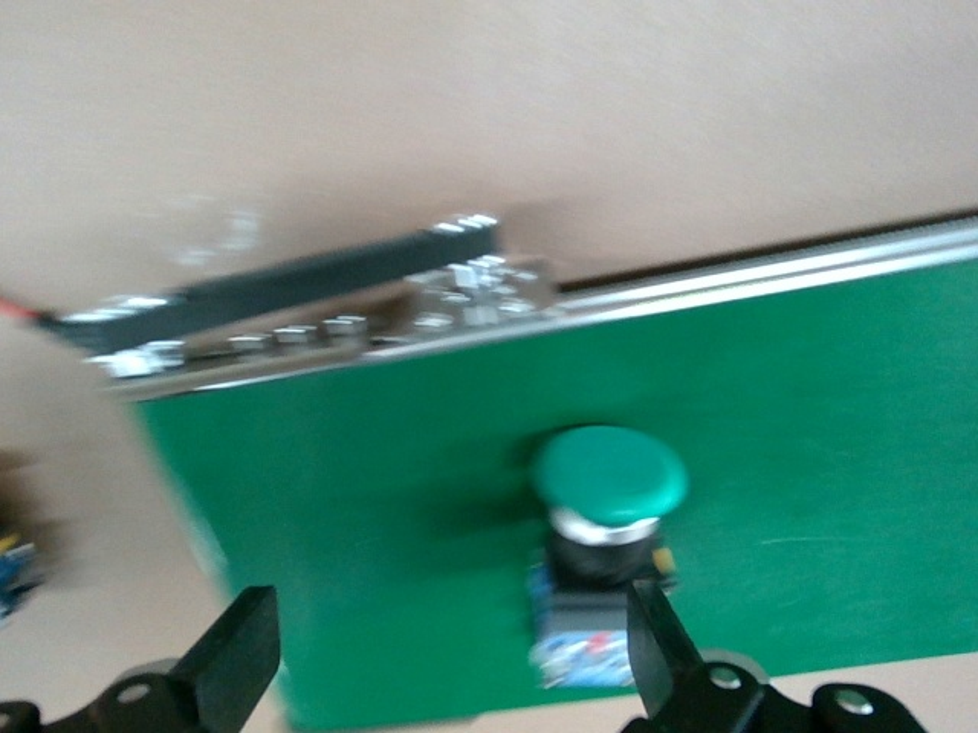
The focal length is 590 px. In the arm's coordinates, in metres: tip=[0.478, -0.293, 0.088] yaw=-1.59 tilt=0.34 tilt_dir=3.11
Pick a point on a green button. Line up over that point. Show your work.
Green button: at (610, 489)
Going straight down, the gripper lands at: (461, 532)
Offset right in the image ≈ 0.044 m
Offset up in the image ≈ 0.025 m
Image right, in the arm's axes = (cos(yaw), sin(yaw)) = (cos(-1.59), sin(-1.59)) = (-0.019, -1.000)
Image up, in the arm's axes = (-sin(yaw), cos(yaw)) = (1.000, -0.019)
Move = offset right × image right + offset up × image up = 0.044 × (-0.019, -1.000) + 0.025 × (1.000, -0.019) = (0.024, -0.044) m
Goal = tip + move = (0.478, -0.293) + (0.024, -0.044) = (0.502, -0.337) m
Distance to move = √(0.024² + (-0.044)²) = 0.050 m
Lined up already (within 0.02 m)? 0.050 ≥ 0.02, so no
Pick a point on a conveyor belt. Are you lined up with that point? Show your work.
Conveyor belt: at (384, 506)
Going straight down, the gripper lands at: (461, 532)
Offset right in the image ≈ -0.024 m
Offset up in the image ≈ 0.010 m
Image right, in the arm's axes = (cos(yaw), sin(yaw)) = (cos(-1.59), sin(-1.59)) = (-0.019, -1.000)
Image up, in the arm's axes = (-sin(yaw), cos(yaw)) = (1.000, -0.019)
Move = offset right × image right + offset up × image up = -0.024 × (-0.019, -1.000) + 0.010 × (1.000, -0.019) = (0.010, 0.024) m
Goal = tip + move = (0.478, -0.293) + (0.010, 0.024) = (0.488, -0.269) m
Distance to move = √(0.010² + 0.024²) = 0.026 m
Lined up (within 0.02 m)? 0.026 ≥ 0.02, so no
